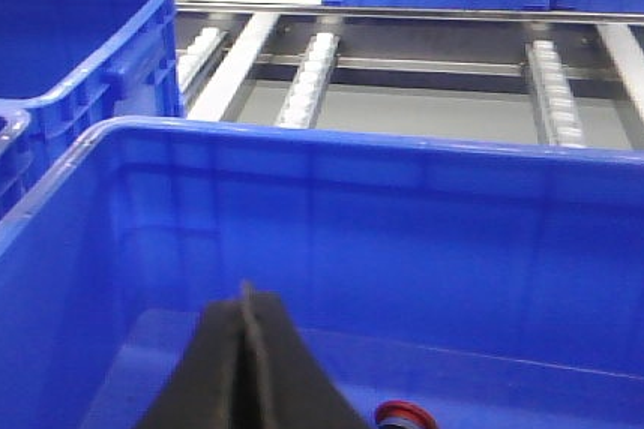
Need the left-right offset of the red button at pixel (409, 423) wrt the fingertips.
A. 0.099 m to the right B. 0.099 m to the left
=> A
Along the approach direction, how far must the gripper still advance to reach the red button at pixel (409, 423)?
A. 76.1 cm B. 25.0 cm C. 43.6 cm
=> B
